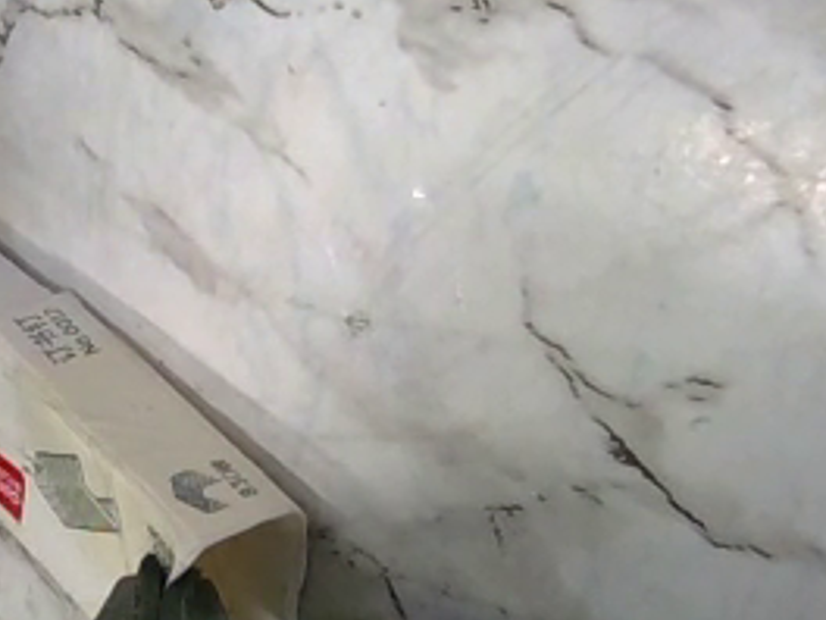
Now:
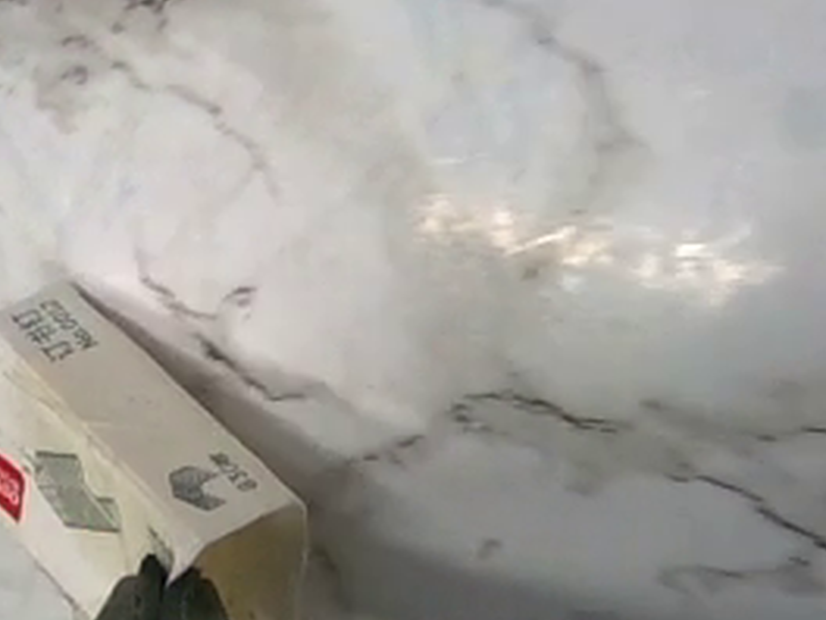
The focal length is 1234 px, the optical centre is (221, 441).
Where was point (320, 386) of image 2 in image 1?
[812, 553]
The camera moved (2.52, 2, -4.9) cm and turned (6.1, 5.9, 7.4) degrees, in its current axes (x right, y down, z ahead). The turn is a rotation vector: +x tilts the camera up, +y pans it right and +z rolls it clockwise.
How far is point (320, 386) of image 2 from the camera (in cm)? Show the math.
In image 1: (812, 553)
Lens distortion: small
Without the rotation = (812, 553) rotated by (-6.1, -5.9, -7.4) degrees = (686, 612)
Shift in x = 686 − 320 = 366 px
Pixels from centre = 686 − 221 = 465 px
Depth = (focal length × move right − pixels from centre × move ahead) / shift = (1234 × 2.52 − 465 × (-4.9)) / 366 = (3109.68 − (-2278.5)) / 366 = 5388.18 / 366 = 14.7 cm
